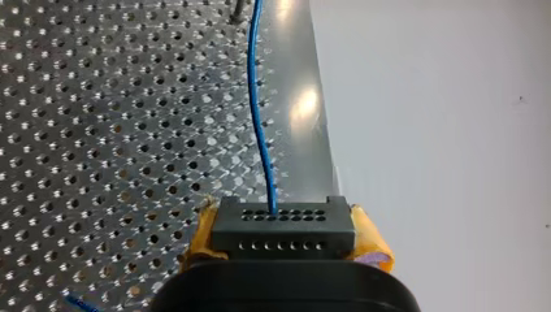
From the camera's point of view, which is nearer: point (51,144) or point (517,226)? point (51,144)
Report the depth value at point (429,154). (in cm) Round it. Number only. 41
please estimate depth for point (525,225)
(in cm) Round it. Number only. 42
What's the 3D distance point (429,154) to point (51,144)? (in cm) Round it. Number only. 36
